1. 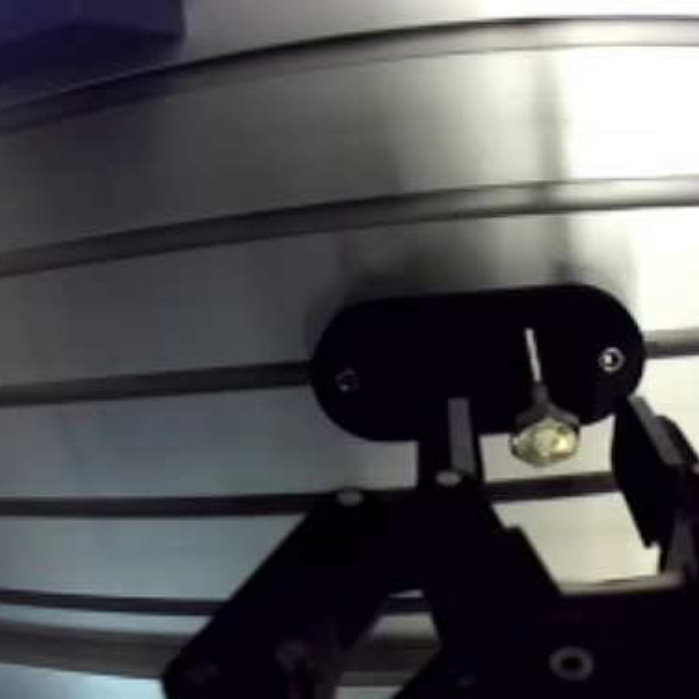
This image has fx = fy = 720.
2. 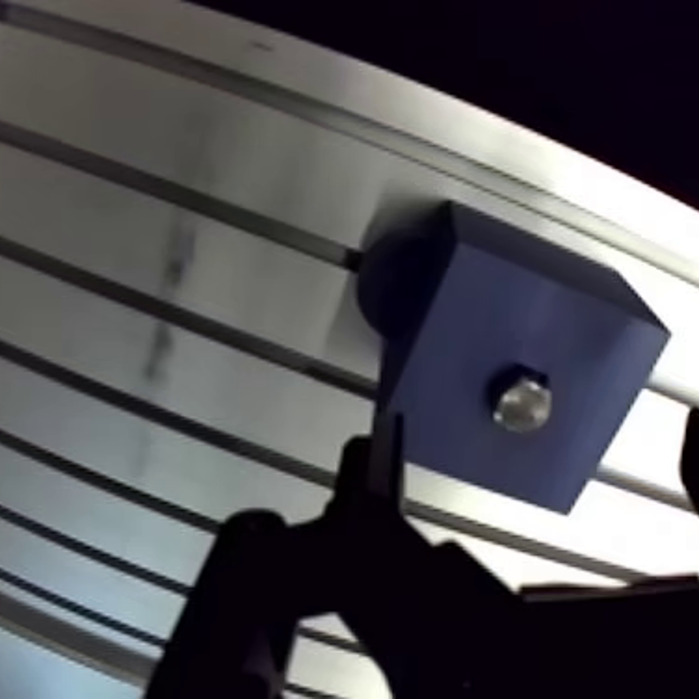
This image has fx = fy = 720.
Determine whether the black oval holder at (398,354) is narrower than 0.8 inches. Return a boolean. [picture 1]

false

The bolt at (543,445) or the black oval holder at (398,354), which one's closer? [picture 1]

bolt

